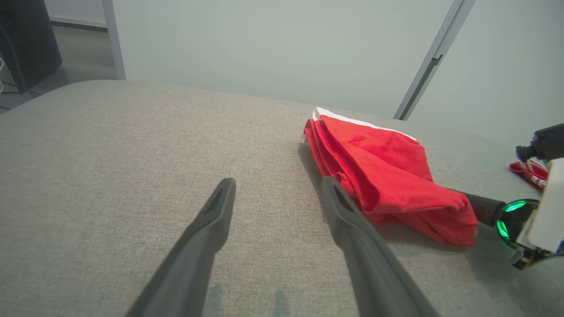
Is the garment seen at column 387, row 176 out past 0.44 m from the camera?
no

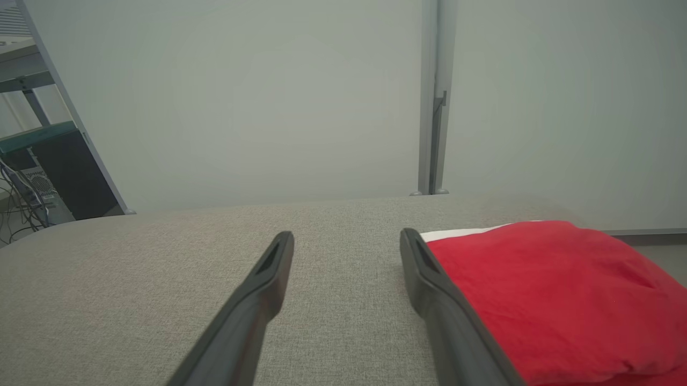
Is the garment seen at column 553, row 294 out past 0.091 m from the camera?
yes

